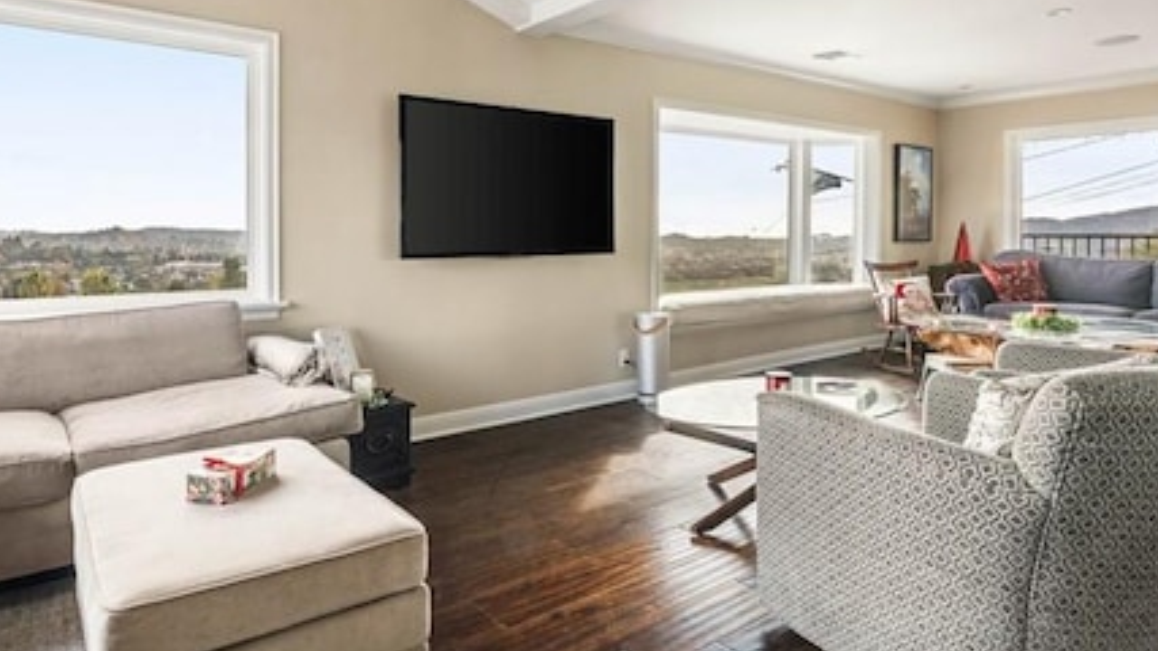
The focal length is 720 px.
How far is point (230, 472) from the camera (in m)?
1.750
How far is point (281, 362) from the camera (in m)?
3.065
